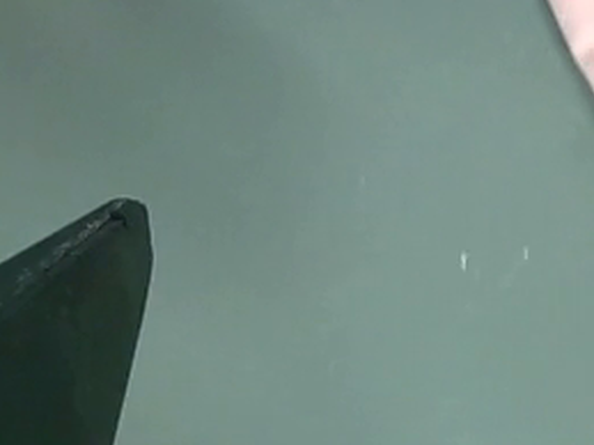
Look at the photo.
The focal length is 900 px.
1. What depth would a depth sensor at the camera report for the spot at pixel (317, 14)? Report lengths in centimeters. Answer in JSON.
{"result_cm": 27.6}
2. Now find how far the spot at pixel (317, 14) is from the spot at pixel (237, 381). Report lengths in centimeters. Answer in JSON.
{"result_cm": 13.8}
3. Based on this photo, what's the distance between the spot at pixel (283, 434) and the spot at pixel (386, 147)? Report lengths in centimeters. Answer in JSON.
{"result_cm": 11.9}
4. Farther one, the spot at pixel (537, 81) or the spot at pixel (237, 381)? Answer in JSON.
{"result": "spot at pixel (237, 381)"}
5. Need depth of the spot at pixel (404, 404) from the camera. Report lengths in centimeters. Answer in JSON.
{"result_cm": 33.5}
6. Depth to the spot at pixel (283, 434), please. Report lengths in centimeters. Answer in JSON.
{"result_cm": 34.4}
